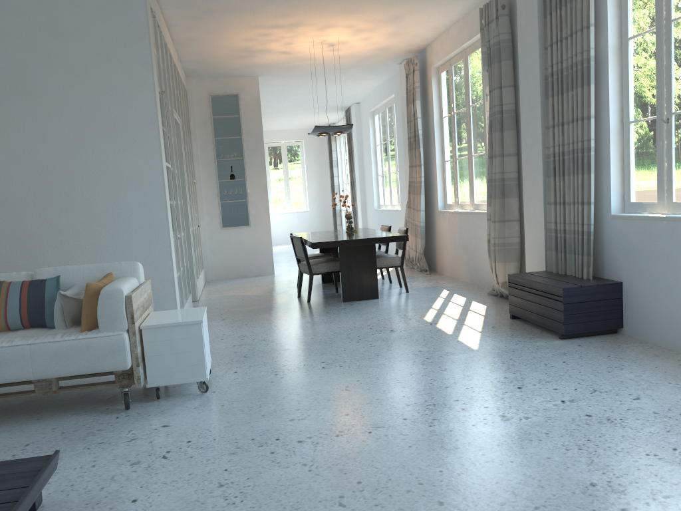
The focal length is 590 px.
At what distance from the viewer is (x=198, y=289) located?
308 inches

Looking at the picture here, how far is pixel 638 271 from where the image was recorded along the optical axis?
4.32 m

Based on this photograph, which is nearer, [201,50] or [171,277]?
[171,277]

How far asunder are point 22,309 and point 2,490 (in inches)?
73.7

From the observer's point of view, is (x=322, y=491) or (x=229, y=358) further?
(x=229, y=358)

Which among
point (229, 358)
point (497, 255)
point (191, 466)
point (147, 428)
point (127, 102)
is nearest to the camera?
point (191, 466)

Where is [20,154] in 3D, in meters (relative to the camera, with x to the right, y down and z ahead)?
(-2.62, -0.89, 4.84)

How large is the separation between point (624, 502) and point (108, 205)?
14.3 ft

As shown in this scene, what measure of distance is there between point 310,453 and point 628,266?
296 cm

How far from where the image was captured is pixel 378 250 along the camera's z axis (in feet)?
26.5

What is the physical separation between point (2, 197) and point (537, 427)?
4425 mm

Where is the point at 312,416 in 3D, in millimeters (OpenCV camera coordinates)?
(-157, 853, 3270)

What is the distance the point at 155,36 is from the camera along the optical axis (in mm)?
5437

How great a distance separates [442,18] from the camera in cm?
702

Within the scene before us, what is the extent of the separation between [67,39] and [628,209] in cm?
467

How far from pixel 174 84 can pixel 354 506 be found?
19.2 ft

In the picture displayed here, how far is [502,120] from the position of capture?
5.90 meters

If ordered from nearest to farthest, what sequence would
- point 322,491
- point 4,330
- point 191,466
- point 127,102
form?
point 322,491 < point 191,466 < point 4,330 < point 127,102

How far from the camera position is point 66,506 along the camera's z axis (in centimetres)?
245

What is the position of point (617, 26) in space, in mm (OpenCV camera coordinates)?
(2082, -1779, 4433)

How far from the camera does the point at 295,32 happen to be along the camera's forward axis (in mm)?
7175

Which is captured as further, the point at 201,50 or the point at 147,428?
the point at 201,50

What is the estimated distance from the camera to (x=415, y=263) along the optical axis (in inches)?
359
